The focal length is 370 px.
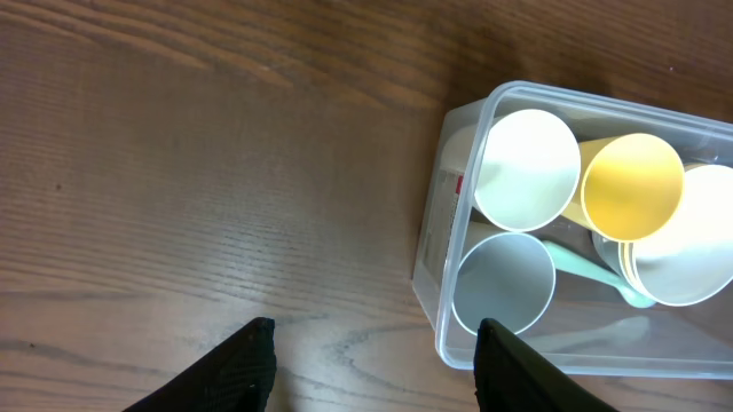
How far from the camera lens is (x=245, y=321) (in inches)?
12.39

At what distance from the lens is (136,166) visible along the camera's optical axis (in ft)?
0.90

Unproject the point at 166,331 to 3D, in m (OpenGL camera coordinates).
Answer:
(-0.167, -0.103, -0.304)

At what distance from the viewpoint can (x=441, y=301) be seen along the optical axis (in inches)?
9.45

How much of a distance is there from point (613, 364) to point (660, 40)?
285 mm

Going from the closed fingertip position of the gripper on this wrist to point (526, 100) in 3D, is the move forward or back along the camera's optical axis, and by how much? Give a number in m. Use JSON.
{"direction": "forward", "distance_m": 0.127}

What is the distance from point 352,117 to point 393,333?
0.645ft

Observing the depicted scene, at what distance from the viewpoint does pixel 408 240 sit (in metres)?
0.33

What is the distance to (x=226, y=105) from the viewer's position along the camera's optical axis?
279mm

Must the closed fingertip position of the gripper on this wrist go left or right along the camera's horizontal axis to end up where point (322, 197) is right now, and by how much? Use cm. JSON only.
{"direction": "left", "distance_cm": 3.8}

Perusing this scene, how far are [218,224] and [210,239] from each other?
0.046ft

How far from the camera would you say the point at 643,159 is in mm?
262

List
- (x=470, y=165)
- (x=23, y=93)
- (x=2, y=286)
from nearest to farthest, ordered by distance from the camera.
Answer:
(x=470, y=165)
(x=23, y=93)
(x=2, y=286)

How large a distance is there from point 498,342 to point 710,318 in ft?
1.61

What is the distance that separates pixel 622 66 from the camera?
33.0 cm

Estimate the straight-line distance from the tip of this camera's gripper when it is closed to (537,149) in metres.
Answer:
0.20

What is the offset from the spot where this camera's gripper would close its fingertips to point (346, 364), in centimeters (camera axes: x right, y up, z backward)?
(-2.1, -11.1, -24.5)

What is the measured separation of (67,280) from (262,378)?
11.23 inches

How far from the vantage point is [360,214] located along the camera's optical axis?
0.31m

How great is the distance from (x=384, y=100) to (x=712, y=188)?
0.28 m

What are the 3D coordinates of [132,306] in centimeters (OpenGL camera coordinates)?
(-19.0, -8.0, -29.5)

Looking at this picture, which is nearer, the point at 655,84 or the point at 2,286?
the point at 2,286

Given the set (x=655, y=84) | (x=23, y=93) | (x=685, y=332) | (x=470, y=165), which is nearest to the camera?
(x=470, y=165)

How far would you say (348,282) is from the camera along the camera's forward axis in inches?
12.76

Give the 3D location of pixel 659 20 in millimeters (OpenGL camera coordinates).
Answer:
(257, 166, -327)

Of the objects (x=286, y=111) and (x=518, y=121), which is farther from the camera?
(x=286, y=111)
